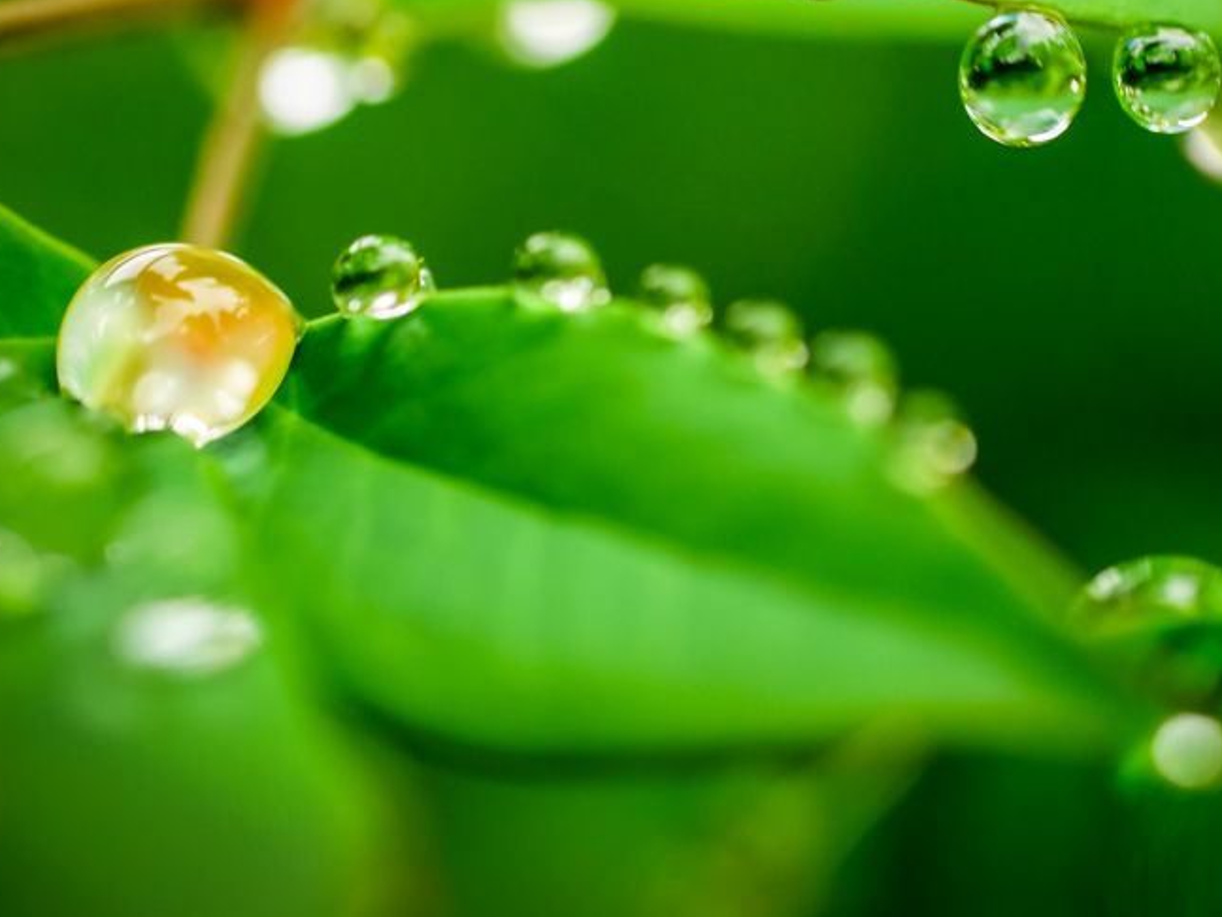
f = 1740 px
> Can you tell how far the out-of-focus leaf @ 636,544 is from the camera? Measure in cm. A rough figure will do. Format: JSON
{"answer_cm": 3}
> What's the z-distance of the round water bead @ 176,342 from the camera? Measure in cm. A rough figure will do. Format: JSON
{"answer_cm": 4}
